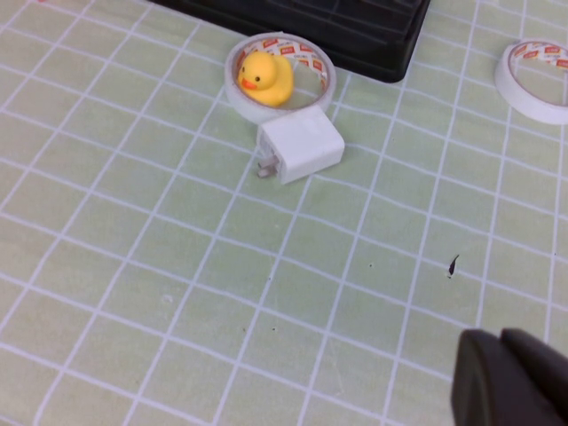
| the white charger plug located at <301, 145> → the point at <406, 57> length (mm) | 146 |
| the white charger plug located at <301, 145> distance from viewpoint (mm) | 399 |
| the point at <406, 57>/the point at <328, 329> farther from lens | point at <406, 57> |
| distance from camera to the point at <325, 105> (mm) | 442 |
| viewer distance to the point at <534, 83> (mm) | 504 |
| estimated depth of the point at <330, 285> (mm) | 374 |
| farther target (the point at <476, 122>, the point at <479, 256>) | point at <476, 122> |
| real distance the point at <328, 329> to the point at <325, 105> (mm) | 188 |
